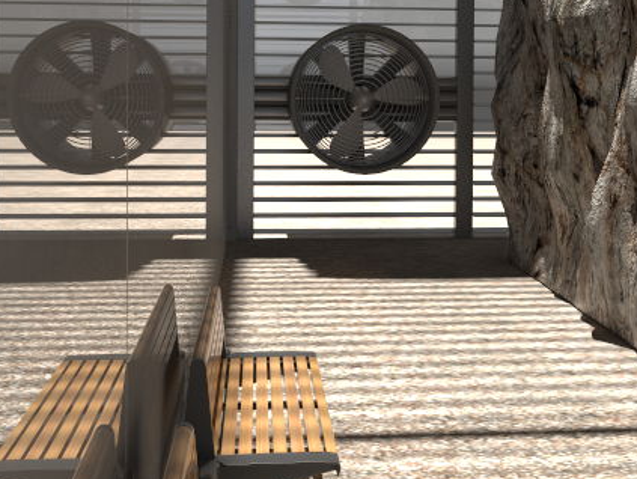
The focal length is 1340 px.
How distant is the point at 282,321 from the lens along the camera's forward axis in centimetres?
1017

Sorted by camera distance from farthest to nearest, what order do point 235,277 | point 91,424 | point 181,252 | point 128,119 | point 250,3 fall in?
point 250,3 → point 235,277 → point 181,252 → point 128,119 → point 91,424

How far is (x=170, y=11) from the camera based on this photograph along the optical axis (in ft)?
15.9

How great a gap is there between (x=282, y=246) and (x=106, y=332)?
12056mm

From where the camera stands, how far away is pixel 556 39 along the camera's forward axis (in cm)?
1024

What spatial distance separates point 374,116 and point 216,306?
9490 millimetres

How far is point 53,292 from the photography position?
7.00ft

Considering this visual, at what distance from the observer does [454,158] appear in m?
15.8

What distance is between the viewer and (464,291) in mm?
11602

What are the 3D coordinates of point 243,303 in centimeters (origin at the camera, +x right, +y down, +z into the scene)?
(-60, 51, 1101)

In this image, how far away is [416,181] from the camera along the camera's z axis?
15693 millimetres

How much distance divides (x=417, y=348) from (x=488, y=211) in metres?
6.98

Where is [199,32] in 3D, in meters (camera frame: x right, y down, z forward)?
(-0.64, -1.12, 7.20)

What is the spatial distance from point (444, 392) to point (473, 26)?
8444mm

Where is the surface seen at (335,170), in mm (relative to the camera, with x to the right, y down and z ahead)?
(197, -806, 15712)

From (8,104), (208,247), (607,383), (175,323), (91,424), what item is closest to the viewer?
(8,104)

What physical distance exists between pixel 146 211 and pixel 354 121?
35.8 feet

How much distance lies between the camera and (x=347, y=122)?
14.7m

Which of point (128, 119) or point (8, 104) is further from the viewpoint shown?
point (128, 119)

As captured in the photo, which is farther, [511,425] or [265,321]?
[265,321]

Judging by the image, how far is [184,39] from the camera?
5.74 metres

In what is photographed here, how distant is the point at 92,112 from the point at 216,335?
127 inches

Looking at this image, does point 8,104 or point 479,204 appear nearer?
point 8,104
